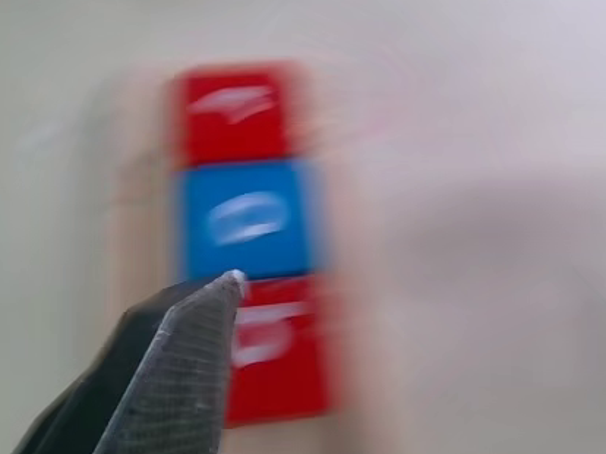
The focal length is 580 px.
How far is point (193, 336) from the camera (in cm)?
7.8
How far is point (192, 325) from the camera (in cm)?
7.8
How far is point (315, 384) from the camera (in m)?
0.122
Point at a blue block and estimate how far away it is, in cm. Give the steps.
Pixel: (243, 208)
Opposite edges: (184, 225), (306, 218)
Size in the image = √((306 - 184)² + (225 - 218)²) = 122 px
Actual size ≈ 2.9 cm
Distance = focal length · actual size / size in the image = 580 · 2.9 / 122 = 13.8 cm
